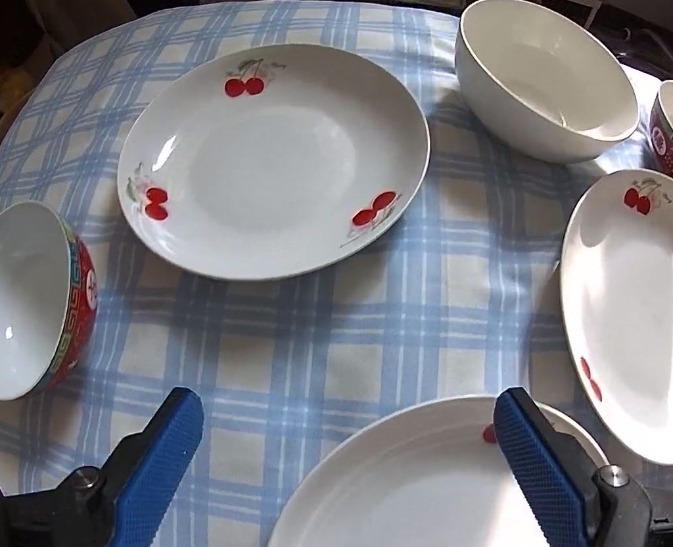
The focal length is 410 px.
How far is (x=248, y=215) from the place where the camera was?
234 mm

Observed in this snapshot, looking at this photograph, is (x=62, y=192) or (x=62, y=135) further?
(x=62, y=135)

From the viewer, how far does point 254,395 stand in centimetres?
20.1

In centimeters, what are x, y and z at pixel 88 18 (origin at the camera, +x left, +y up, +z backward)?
(58.0, 59.4, -67.1)

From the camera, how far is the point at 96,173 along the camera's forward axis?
0.252 m

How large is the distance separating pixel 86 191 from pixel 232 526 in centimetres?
23.8

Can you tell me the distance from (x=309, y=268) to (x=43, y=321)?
0.600 feet

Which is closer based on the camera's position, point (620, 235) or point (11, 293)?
point (11, 293)

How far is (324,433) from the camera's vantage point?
196 millimetres

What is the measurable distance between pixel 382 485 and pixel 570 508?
0.130m

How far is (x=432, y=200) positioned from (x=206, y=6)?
13.08 inches

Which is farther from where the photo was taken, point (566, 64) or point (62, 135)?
point (62, 135)

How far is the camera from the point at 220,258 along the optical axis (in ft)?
0.695

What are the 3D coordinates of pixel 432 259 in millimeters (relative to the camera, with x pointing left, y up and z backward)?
(-52, 8, -216)

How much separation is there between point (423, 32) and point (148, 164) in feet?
0.792

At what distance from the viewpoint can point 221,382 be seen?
0.202m

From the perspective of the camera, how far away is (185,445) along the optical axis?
0.096 metres

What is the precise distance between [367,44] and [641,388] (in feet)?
1.031

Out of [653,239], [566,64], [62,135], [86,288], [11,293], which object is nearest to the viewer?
[86,288]

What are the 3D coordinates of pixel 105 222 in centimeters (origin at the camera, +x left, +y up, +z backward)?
(15.3, 3.4, -23.6)

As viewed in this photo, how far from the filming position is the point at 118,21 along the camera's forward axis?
0.714m

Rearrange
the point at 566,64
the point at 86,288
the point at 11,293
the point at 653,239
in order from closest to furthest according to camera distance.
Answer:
the point at 86,288, the point at 11,293, the point at 653,239, the point at 566,64

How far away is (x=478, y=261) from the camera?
216mm
